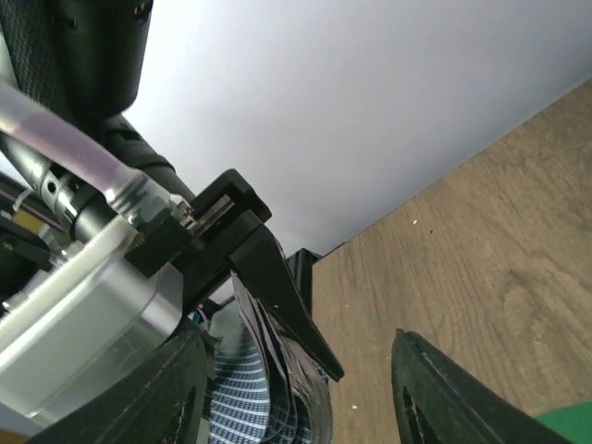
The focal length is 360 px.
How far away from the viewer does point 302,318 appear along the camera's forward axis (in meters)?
0.155

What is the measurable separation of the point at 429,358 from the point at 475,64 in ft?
1.783

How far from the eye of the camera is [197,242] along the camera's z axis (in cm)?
14.9

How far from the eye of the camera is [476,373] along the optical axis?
1.079 feet

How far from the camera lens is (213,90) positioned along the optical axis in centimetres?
54.5

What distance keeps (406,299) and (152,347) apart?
400 mm

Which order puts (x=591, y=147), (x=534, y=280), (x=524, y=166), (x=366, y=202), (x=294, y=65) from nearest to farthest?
(x=534, y=280)
(x=591, y=147)
(x=524, y=166)
(x=294, y=65)
(x=366, y=202)

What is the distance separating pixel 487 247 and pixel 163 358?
1.337ft

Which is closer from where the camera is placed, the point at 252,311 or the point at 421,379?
the point at 421,379

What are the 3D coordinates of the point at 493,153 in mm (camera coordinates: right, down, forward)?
(268, -93, 482)

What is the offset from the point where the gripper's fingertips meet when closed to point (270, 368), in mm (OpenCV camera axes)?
(-10, 21, 40)

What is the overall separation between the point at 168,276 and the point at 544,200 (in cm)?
41.5

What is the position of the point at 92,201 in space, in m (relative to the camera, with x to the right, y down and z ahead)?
(-0.087, -0.009, 0.154)

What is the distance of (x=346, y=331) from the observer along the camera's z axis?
489 millimetres

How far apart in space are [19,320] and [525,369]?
0.353 metres

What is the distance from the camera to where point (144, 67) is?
52.9 cm

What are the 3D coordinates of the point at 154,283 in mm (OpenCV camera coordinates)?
(-36, 16, 93)

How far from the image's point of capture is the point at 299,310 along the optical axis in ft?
0.505

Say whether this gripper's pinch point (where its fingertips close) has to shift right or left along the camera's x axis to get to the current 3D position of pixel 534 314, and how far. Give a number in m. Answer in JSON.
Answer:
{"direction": "right", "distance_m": 0.215}

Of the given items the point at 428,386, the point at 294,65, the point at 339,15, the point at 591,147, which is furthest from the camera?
the point at 294,65

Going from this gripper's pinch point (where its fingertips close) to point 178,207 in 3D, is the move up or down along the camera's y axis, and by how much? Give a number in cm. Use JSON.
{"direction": "up", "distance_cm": 3.8}

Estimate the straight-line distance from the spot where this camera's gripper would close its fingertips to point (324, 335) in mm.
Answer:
445

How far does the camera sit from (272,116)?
56.8cm

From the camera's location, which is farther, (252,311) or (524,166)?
(524,166)

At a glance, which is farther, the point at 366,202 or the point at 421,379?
the point at 366,202

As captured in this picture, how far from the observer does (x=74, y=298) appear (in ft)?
0.274

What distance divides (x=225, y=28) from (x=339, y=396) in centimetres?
50.2
